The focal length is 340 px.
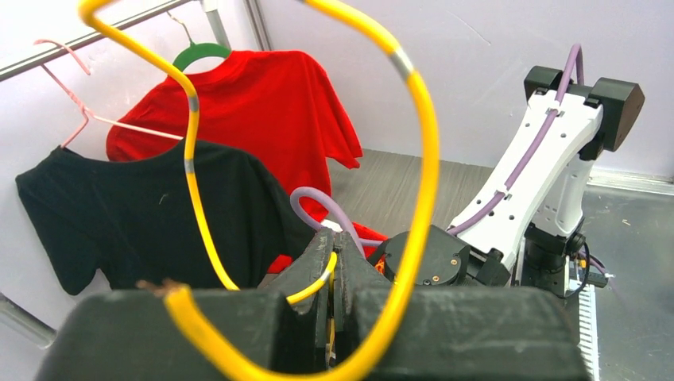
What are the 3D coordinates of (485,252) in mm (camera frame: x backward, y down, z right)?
(-322, 56, 140)

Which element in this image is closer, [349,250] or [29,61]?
[349,250]

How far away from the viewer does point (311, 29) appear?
2.934 feet

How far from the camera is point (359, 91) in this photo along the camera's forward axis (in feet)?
3.128

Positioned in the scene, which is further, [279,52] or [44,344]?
[279,52]

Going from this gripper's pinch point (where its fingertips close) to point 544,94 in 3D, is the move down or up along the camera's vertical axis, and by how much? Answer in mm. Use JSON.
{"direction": "up", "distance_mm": 119}

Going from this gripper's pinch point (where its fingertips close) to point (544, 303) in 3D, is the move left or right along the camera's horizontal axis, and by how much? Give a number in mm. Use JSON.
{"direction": "right", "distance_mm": 23}

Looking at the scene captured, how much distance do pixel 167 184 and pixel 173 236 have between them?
0.347 ft

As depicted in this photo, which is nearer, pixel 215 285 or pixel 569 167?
pixel 569 167

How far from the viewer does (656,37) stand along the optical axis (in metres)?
0.610

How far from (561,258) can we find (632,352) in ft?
0.546

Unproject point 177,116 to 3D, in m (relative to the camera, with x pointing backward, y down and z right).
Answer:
(-0.610, -0.137, -0.284)

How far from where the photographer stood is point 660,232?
2.212 feet

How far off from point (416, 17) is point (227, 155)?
1.815ft

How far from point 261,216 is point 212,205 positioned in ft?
0.245

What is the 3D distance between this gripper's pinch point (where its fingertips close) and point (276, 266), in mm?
659

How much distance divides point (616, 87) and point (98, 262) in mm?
801

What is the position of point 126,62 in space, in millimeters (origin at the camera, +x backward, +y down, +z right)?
(-651, -250, -402)

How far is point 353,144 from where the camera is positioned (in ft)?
2.652

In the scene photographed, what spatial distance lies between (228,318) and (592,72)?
87.7 cm

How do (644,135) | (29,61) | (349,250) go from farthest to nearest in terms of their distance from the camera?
1. (644,135)
2. (29,61)
3. (349,250)

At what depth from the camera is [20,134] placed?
535mm

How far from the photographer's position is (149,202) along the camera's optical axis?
53.1 cm

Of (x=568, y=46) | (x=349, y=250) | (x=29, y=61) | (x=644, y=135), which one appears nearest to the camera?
(x=349, y=250)

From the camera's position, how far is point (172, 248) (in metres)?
0.586

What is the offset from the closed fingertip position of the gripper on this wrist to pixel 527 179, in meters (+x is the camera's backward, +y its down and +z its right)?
(-0.181, -0.030, 0.187)

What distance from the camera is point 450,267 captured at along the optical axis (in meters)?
0.249
